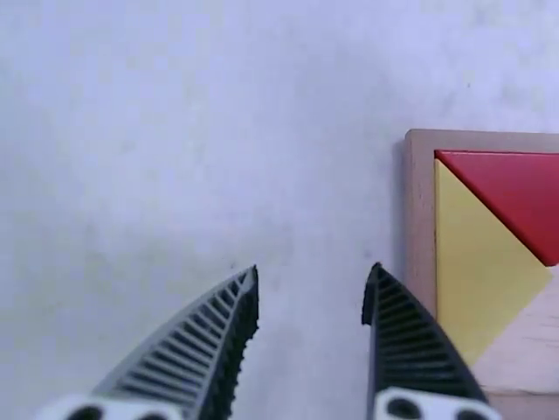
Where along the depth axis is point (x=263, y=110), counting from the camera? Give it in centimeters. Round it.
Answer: 17 cm
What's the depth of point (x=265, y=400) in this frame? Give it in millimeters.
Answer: 153 mm
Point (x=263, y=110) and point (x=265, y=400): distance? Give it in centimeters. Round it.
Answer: 12 cm
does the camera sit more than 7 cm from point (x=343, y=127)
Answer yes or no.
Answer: yes
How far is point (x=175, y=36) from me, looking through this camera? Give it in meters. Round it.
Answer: 0.17 m
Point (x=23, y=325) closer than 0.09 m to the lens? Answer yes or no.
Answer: no
